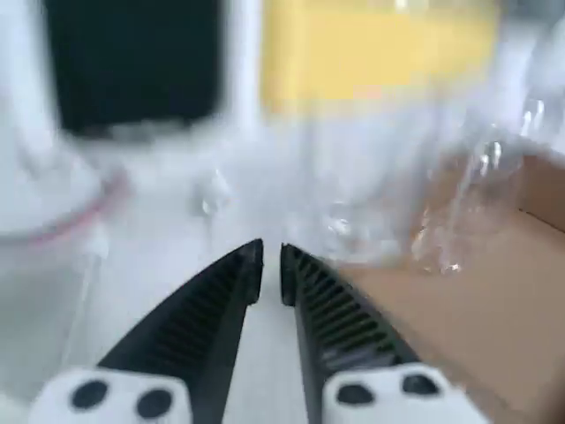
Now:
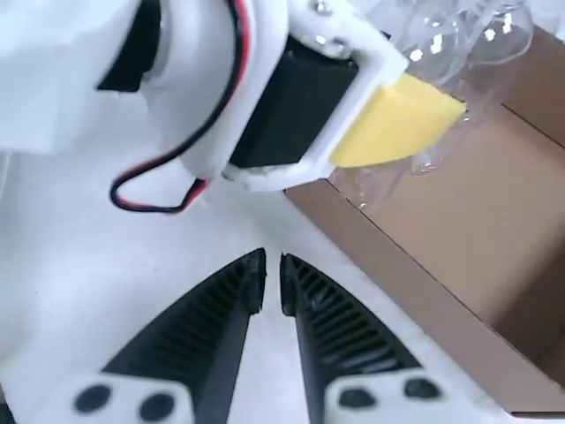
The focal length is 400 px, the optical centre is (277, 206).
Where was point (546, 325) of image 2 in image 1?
out of view
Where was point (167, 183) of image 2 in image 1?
hidden
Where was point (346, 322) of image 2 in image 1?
on the gripper
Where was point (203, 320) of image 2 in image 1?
on the gripper
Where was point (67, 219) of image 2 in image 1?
hidden
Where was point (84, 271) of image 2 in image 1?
hidden
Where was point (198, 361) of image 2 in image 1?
on the gripper
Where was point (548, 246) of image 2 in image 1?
out of view
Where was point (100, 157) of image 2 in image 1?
hidden
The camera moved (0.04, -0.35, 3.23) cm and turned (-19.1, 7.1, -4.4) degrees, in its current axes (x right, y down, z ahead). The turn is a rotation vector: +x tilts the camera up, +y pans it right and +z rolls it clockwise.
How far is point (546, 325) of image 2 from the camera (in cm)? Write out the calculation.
Same point in image 1: out of view, so can't triangulate
Depth ≈ 20.8 cm
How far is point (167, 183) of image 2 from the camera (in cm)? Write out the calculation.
Same point in image 1: hidden, so can't triangulate
Depth ≈ 24.4 cm
